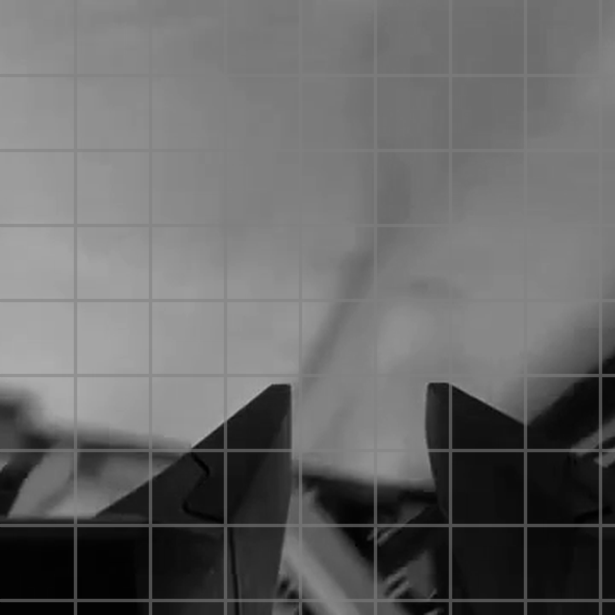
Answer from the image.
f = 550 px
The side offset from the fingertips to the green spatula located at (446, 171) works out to 2 cm to the right.
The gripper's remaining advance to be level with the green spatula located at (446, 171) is 4 cm.
